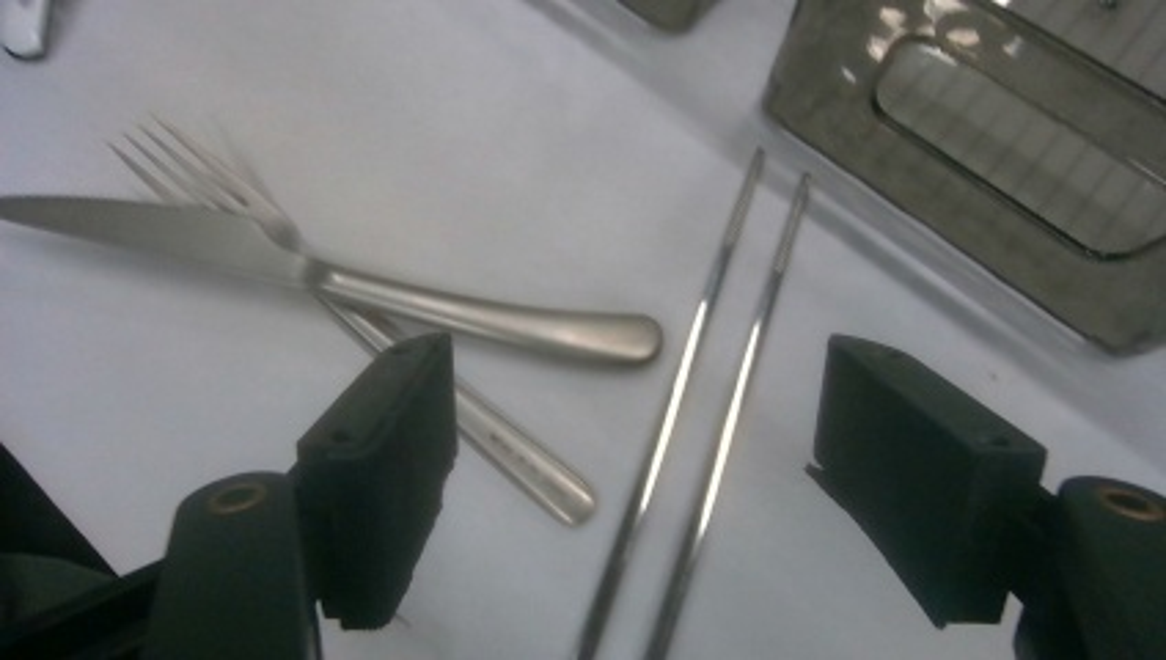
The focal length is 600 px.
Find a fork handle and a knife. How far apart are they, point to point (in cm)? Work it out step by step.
Fork handle: at (584, 336), depth ≈ 19.1 cm
Knife: at (215, 240), depth ≈ 19.2 cm
Difference in the image plane ≈ 12.3 cm
Depth difference = 19.2 − 19.1 = 0.1 cm
Total distance = √(difference in the image plane² + depth difference²) = √(12.3² + 0.1²) = 12.3 cm
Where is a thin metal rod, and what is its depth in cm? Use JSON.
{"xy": [653, 460], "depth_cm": 18.5}
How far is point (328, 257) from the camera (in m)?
0.21
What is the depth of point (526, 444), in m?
0.18
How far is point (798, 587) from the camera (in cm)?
17.4
